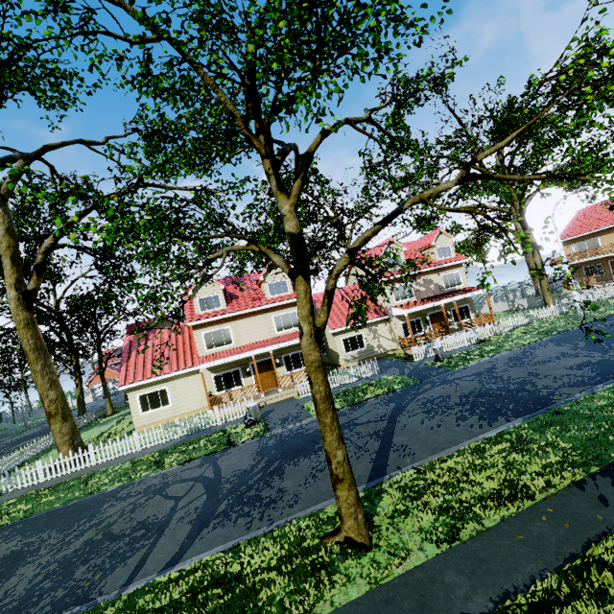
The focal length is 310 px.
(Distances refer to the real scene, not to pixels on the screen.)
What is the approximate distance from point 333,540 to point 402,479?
2.57 metres

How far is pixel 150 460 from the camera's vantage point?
14508 mm

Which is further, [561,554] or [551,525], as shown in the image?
[551,525]

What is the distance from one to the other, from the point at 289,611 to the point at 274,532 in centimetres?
221

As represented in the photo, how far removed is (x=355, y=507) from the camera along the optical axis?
6.23m

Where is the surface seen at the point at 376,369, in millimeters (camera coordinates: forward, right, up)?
(20438, 4630, -4183)

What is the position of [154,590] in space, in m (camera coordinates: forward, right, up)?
(6.29, -3.12, -5.81)

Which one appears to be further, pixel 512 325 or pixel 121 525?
pixel 512 325

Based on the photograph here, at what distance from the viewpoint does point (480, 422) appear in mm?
10234

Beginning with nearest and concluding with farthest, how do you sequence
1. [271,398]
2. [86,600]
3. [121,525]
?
[86,600] < [121,525] < [271,398]

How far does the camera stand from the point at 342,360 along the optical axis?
80.2 ft

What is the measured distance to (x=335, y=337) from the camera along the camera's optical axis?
80.4ft

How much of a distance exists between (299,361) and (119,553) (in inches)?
611

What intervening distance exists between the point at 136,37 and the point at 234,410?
1820 cm

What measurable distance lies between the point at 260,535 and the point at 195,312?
16249 millimetres

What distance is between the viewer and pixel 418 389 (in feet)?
50.7

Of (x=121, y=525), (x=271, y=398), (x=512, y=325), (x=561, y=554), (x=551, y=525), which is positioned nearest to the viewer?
(x=561, y=554)

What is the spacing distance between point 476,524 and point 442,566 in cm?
119

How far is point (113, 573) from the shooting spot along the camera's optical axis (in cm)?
732

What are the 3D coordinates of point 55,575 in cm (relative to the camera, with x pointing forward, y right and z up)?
(781, -641, -682)

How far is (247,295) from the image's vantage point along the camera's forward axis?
23.1m

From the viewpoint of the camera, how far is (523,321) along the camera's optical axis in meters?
23.9

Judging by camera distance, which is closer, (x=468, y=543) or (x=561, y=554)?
(x=561, y=554)
